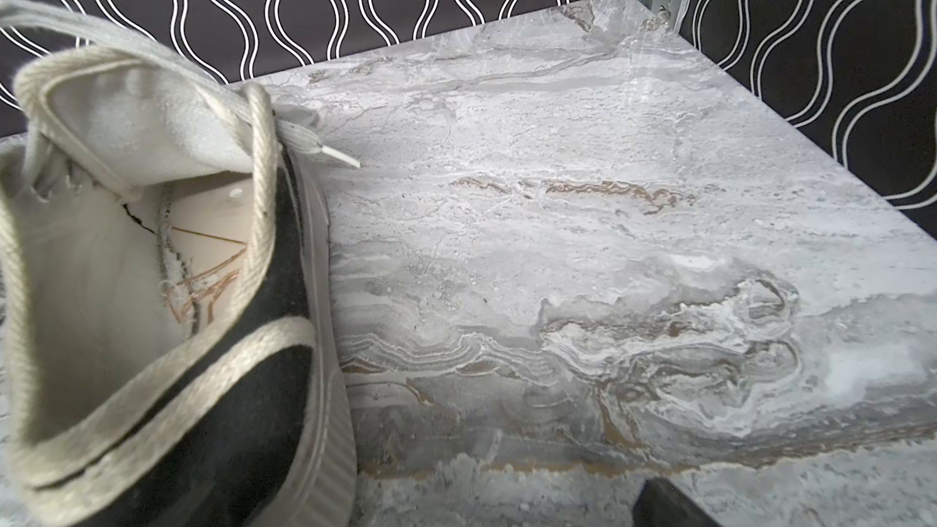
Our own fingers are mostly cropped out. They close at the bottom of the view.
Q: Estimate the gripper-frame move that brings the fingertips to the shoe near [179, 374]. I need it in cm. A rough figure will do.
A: left by 6 cm; up by 2 cm; forward by 2 cm
